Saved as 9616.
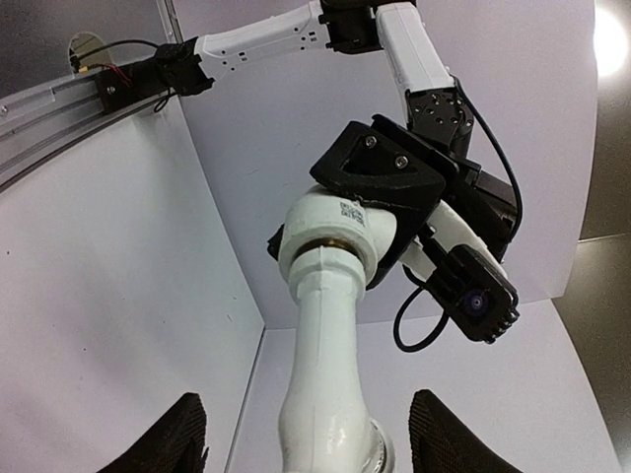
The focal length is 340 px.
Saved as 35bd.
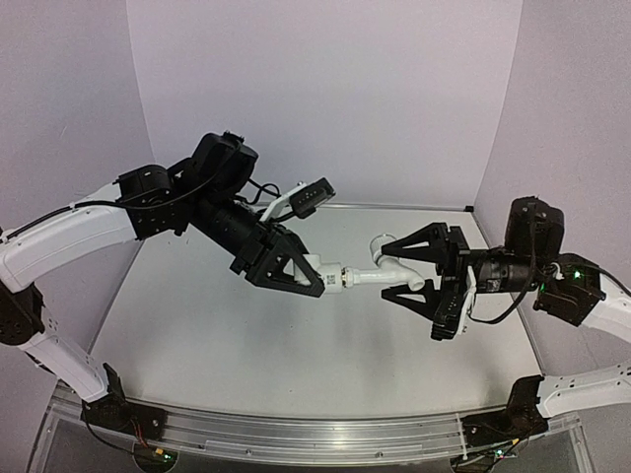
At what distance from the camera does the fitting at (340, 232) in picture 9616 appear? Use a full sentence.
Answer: The fitting at (340, 232) in picture 9616 lies at roughly 0.118m from the camera.
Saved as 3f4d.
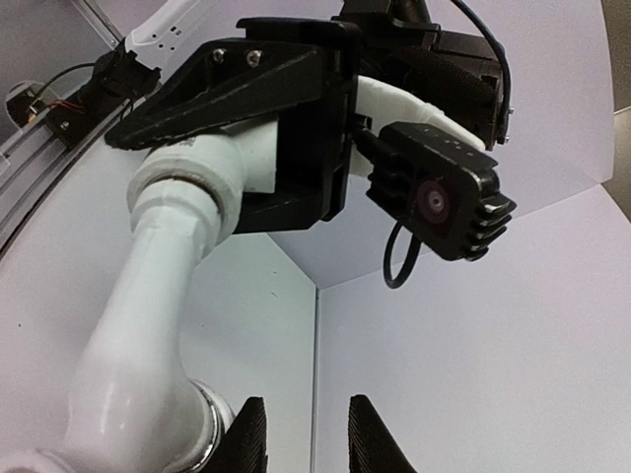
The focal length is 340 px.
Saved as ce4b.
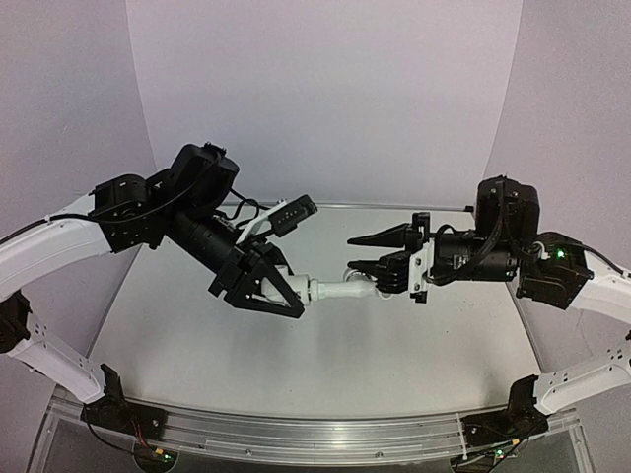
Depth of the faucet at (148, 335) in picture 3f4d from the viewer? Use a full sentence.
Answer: The faucet at (148, 335) in picture 3f4d sits 0.061m from the camera.
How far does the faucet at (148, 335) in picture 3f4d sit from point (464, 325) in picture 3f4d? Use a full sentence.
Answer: Point (464, 325) in picture 3f4d and the faucet at (148, 335) in picture 3f4d are 0.828m apart.
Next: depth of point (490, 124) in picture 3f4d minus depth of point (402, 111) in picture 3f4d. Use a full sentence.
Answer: The depth of point (490, 124) in picture 3f4d minus the depth of point (402, 111) in picture 3f4d comes out to 0.030m.
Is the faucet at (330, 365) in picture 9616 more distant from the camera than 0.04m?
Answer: Yep.
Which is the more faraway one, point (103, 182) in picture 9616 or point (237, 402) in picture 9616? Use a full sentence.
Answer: Comparing how far point (103, 182) in picture 9616 and point (237, 402) in picture 9616 are from the camera, the farther is point (237, 402) in picture 9616.
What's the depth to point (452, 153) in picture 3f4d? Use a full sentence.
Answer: By my estimate, point (452, 153) in picture 3f4d is 0.101m from the camera.
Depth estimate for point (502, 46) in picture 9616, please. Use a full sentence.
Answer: The z-distance from the camera to point (502, 46) in picture 9616 is 0.547m.
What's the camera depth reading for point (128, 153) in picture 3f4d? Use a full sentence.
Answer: The z-distance from the camera to point (128, 153) in picture 3f4d is 0.535m.
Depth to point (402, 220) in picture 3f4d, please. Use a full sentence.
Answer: Point (402, 220) in picture 3f4d lies at roughly 0.125m from the camera.
